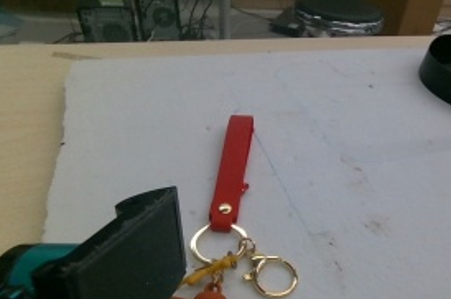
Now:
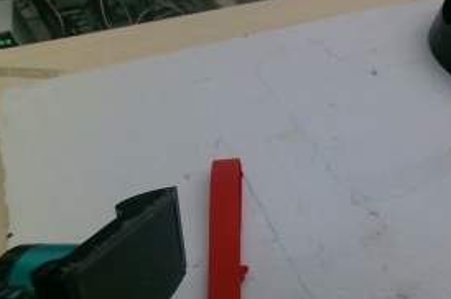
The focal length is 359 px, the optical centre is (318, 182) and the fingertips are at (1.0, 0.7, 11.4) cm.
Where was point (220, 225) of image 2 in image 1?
[230, 154]
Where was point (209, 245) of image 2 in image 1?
[220, 168]
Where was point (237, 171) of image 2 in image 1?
[250, 124]
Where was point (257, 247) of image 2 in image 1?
[258, 176]
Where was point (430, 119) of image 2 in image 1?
[413, 119]
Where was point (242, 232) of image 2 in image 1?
[247, 166]
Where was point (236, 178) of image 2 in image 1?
[248, 127]
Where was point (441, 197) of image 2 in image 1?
[416, 167]
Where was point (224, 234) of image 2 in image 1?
[233, 160]
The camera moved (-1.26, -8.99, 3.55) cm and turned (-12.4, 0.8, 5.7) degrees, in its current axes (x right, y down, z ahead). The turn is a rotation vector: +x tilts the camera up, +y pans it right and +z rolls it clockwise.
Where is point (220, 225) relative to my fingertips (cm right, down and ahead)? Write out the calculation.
Match in image 1: (230, 154)
Lens distortion: small
With the camera's turn undone = (230, 154) rotated by (12.4, -0.8, -5.7) degrees = (215, 83)
Shift in y = 83 - 225 = -142 px
Pixels from centre = 83 - 182 = -99 px
Depth = (focal length · move down - pixels from centre · move ahead) / shift = (359 · (-8.99) - (-99) · 3.55) / (-142) = (-3227.41 - (-351.45)) / (-142) = -2875.96 / (-142) = 20.3 cm
Right of the camera = (x - centre x) · depth / focal length = (220 - 318) · 20.3 / 359 = -5.5 cm
Down from the camera = (y - centre y) · depth / focal length = (225 - 182) · 20.3 / 359 = 2.4 cm
From the fingertips = (right, down, depth) - fingertips = (-5.5, 2.4, 20.3) - (1.0, 0.7, 11.4) = (-6.5, 1.7, 8.9) cm
Would closing now pinch that exact spot? no
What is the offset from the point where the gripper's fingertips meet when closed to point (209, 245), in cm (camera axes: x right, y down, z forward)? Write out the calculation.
Match in image 1: (220, 168)
Lens distortion: small
With the camera's turn undone = (220, 168) rotated by (12.4, -0.8, -5.7) degrees = (207, 99)
Shift in y = 99 - 245 = -146 px
Pixels from centre = 99 - 182 = -83 px
Depth = (focal length · move down - pixels from centre · move ahead) / shift = (359 · (-8.99) - (-83) · 3.55) / (-146) = (-3227.41 - (-294.65)) / (-146) = -2932.76 / (-146) = 20.1 cm
Right of the camera = (x - centre x) · depth / focal length = (209 - 318) · 20.1 / 359 = -6.1 cm
Down from the camera = (y - centre y) · depth / focal length = (245 - 182) · 20.1 / 359 = 3.5 cm
From the fingertips = (right, down, depth) - fingertips = (-6.1, 3.5, 20.1) - (1.0, 0.7, 11.4) = (-7.1, 2.8, 8.7) cm
Would closing now pinch that exact spot? no
